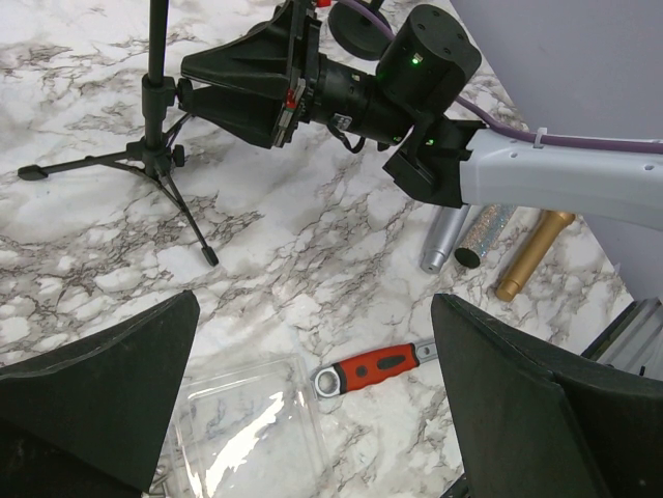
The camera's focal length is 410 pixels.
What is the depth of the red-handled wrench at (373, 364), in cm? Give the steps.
True span: about 3.4 cm
Edges: (369, 352), (379, 381)
Apparent span = sqrt((379 - 369)^2 + (381 - 352)^2) = 31 px
Distance from the camera = focal length * true span / apparent span = 410 * 3.4 / 31 = 45.0 cm
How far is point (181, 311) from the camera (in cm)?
13.5
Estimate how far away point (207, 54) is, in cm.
31.0
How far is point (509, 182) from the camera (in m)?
0.343
